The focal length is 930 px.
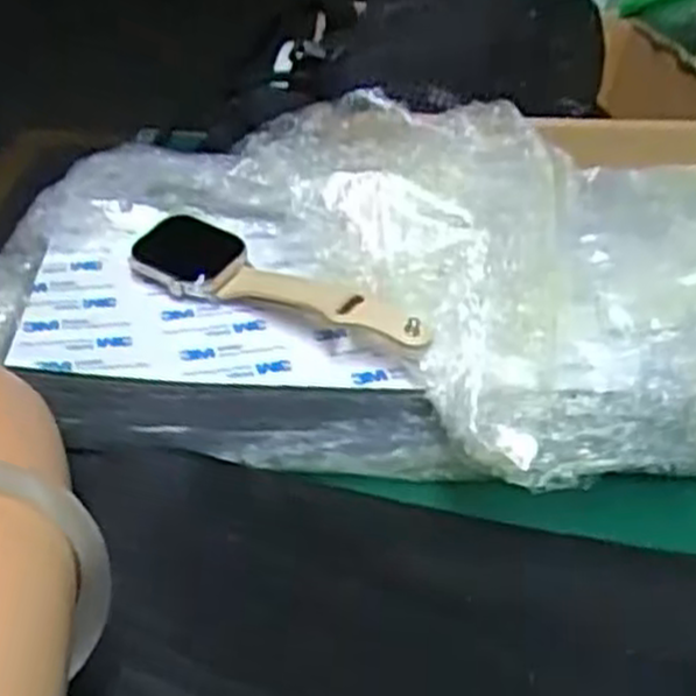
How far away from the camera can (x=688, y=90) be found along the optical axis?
2.026 ft

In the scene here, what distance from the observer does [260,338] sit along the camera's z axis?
13.56 inches

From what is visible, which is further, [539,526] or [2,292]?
[2,292]

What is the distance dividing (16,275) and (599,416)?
23.6cm

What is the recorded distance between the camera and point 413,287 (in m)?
0.35

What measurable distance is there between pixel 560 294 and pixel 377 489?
0.10 meters

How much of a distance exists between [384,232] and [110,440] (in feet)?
0.44

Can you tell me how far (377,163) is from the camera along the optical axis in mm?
381

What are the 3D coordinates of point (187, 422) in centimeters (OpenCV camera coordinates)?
(-5.7, 2.6, 32.6)

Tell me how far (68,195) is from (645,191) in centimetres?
24.3

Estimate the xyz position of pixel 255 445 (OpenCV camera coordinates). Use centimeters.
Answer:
(-3.3, 3.5, 33.1)

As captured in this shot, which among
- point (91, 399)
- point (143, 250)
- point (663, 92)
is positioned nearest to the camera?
point (91, 399)

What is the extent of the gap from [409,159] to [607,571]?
6.99 inches

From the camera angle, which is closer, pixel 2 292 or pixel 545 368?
pixel 545 368

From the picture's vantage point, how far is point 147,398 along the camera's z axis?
0.32 m

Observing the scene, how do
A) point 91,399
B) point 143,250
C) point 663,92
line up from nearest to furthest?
point 91,399 → point 143,250 → point 663,92

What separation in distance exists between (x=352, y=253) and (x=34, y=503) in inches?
7.43

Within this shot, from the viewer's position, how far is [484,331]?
0.32m

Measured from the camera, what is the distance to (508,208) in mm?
360

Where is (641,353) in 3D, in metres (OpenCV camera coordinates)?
(0.101, 0.002, 0.330)

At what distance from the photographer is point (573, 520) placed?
0.33 m

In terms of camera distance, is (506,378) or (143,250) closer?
(506,378)

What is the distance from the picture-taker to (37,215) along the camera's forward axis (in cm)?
38.8
